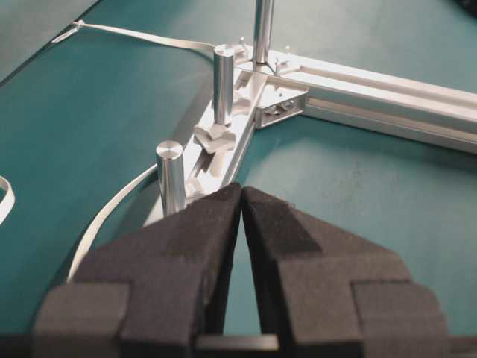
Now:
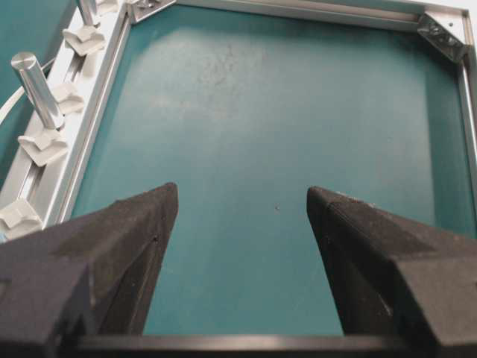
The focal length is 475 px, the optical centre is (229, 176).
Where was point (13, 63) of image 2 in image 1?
[158, 150]
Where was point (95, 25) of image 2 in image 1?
[226, 125]
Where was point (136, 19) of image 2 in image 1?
[261, 125]
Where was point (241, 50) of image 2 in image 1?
[369, 169]
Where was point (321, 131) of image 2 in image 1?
[464, 271]
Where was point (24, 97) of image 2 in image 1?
[138, 188]
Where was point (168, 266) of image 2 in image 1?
out of view
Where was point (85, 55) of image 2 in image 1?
[213, 153]
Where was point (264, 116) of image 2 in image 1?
[397, 245]
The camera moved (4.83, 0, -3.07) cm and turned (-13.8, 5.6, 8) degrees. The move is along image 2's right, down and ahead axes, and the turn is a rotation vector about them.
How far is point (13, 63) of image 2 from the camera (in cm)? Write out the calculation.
In image 1: (158, 150)
Lens distortion: small
With the camera's turn undone = (158, 150) rotated by (13.8, -5.6, -8) degrees = (94, 44)
Parallax in x = 94 − 13 = 81 px
Pixels from centre = 94 − 229 = -135 px
Depth = (focal length × move right − pixels from centre × move ahead) / parallax = (475 × 4.83 − (-135) × (-3.07)) / 81 = (2294.25 − 414.45) / 81 = 1879.8 / 81 = 23.2 cm
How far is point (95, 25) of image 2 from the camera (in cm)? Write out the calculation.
In image 1: (226, 125)
Lens distortion: small
With the camera's turn undone = (226, 125) rotated by (13.8, -5.6, -8) degrees = (162, 8)
Parallax in x = 162 − 95 = 67 px
Pixels from centre = 162 − 229 = -67 px
Depth = (focal length × move right − pixels from centre × move ahead) / parallax = (475 × 4.83 − (-67) × (-3.07)) / 67 = (2294.25 − 205.69) / 67 = 2088.56 / 67 = 31.2 cm
